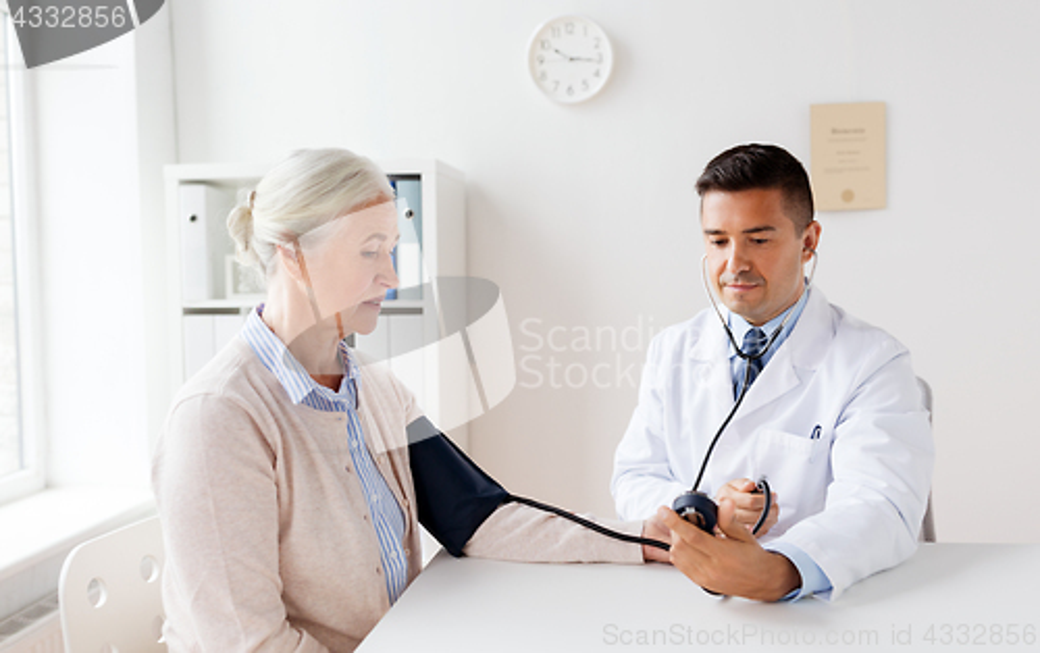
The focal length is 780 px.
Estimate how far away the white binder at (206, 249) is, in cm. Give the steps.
Edges: (205, 183), (205, 300)
Physical size: about 29.9 cm
Size in pixels = 300 - 183 = 117 px
Distance from the camera = focal length * physical size / size in pixels = 780 * 29.9 / 117 = 199.3 cm
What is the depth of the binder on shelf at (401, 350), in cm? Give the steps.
Edges: (419, 314), (420, 406)
Physical size: about 23.2 cm
Size in pixels = sqrt((420 - 419)^2 + (406 - 314)^2) = 92 px
Distance from the camera = focal length * physical size / size in pixels = 780 * 23.2 / 92 = 196.7 cm
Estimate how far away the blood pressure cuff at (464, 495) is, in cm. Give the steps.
Edges: (406, 429), (496, 510)
Physical size: about 17.5 cm
Size in pixels = sqrt((496 - 406)^2 + (510 - 429)^2) = 121 px
Distance from the camera = focal length * physical size / size in pixels = 780 * 17.5 / 121 = 112.8 cm
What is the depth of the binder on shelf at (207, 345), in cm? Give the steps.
Edges: (188, 315), (188, 378)
Physical size: about 16.4 cm
Size in pixels = 378 - 315 = 63 px
Distance from the camera = focal length * physical size / size in pixels = 780 * 16.4 / 63 = 203.0 cm
